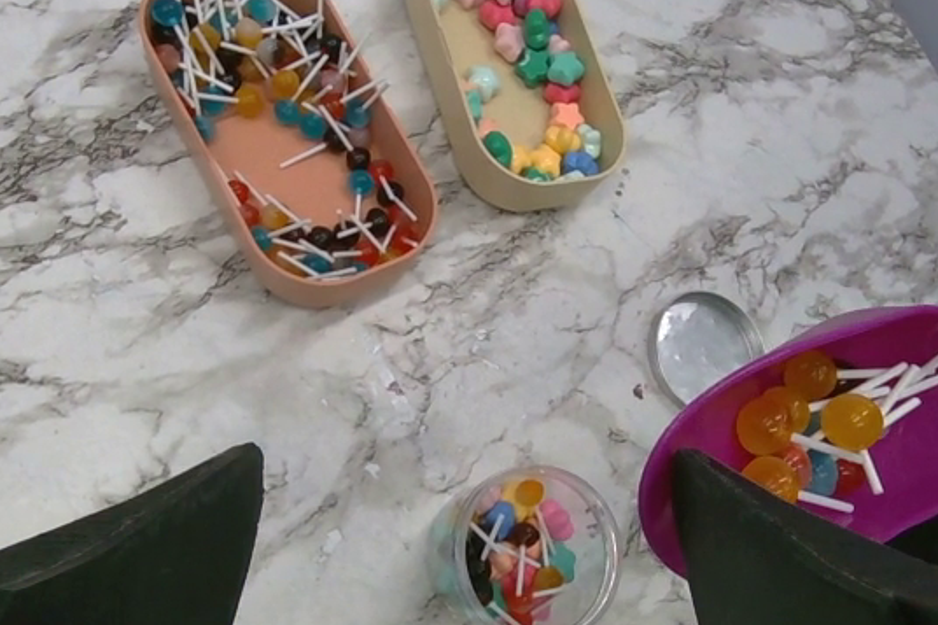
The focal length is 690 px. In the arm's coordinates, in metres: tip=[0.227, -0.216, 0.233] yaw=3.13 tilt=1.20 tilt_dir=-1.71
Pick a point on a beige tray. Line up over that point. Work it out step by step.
Beige tray: pixel (448, 53)
Going straight down, the gripper lands at: (343, 540)
Gap right in the image ≈ 0.035 m
Gap up in the image ≈ 0.272 m
Image right, in the arm's axes = (cos(yaw), sin(yaw)) = (cos(3.13), sin(3.13)) = (-1.000, 0.012)
Image up, in the arm's axes = (-sin(yaw), cos(yaw)) = (-0.012, -1.000)
Move = gap right × image right + gap up × image up = 0.035 × (-1.000, 0.012) + 0.272 × (-0.012, -1.000) = (-0.038, -0.272) m
Goal = tip + move = (0.227, -0.216) + (-0.038, -0.272) = (0.189, -0.488) m
Distance to move = √((-0.038)² + (-0.272)²) = 0.275 m
Lined up before the move (within 0.02 m)? 0.275 ≥ 0.02, so no
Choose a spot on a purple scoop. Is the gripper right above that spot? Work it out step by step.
Purple scoop: pixel (935, 456)
Going straight down, the gripper lands at: (343, 540)
Gap right in the image ≈ 0.136 m
Gap up in the image ≈ 0.010 m
Image right, in the arm's axes = (cos(yaw), sin(yaw)) = (cos(3.13), sin(3.13)) = (-1.000, 0.012)
Image up, in the arm's axes = (-sin(yaw), cos(yaw)) = (-0.012, -1.000)
Move = gap right × image right + gap up × image up = 0.136 × (-1.000, 0.012) + 0.010 × (-0.012, -1.000) = (-0.136, -0.008) m
Goal = tip + move = (0.227, -0.216) + (-0.136, -0.008) = (0.091, -0.224) m
Distance to move = √((-0.136)² + (-0.008)²) = 0.136 m
Lined up (within 0.02 m)? 0.136 ≥ 0.02, so no
